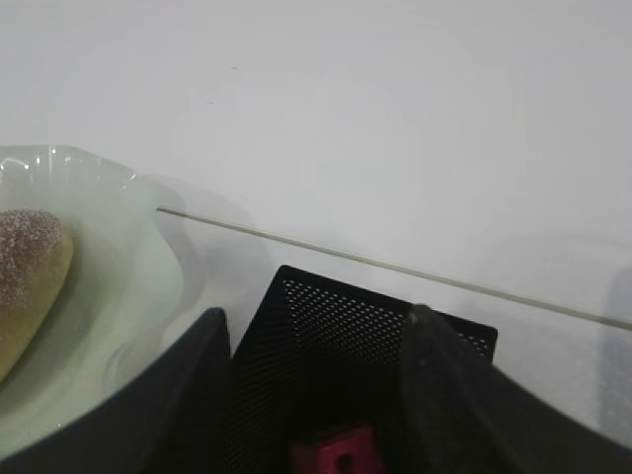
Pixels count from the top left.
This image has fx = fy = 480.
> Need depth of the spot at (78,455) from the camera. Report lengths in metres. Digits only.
0.064
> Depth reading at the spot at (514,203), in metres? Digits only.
0.309
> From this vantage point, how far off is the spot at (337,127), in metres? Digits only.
0.368
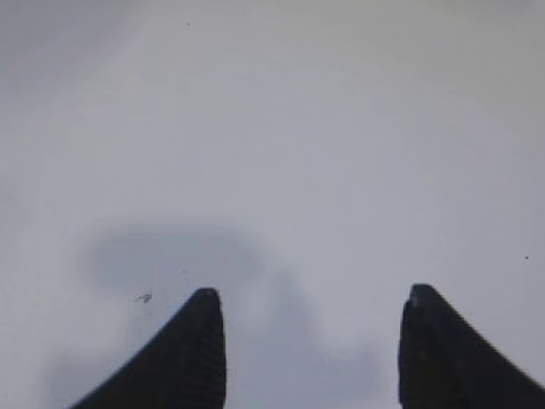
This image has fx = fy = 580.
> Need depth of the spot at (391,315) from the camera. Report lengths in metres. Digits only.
0.324
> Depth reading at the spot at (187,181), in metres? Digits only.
0.352
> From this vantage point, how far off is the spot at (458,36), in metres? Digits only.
0.418
